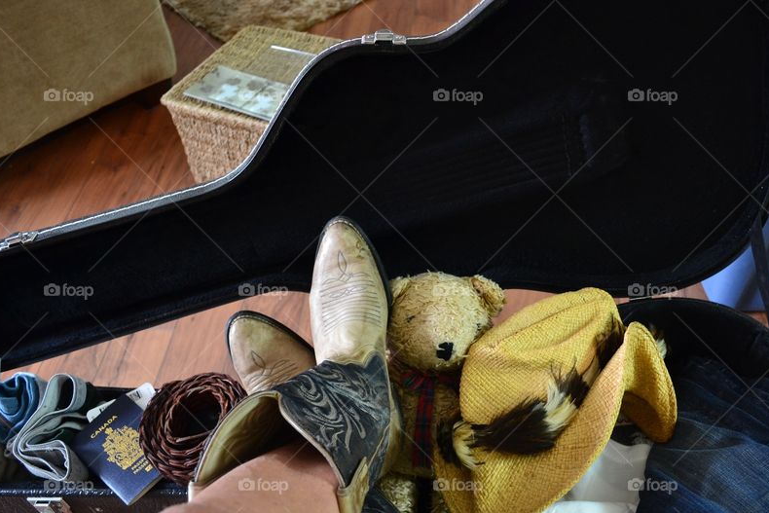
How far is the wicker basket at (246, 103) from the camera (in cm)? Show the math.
Endpoints: (339, 39), (196, 183)
Actual span ≈ 37.7 cm
Span in the image = sqrt((339 - 196)^2 + (183 - 39)^2) = 203 px
Focal length ≈ 660 px
Distance = focal length * actual span / span in the image = 660 * 37.7 / 203 = 122.6 cm
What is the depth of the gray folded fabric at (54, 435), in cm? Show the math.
Endpoints: (55, 374), (55, 482)
Actual span ≈ 12.6 cm
Span in the image = 482 - 374 = 108 px
Distance = focal length * actual span / span in the image = 660 * 12.6 / 108 = 77.0 cm
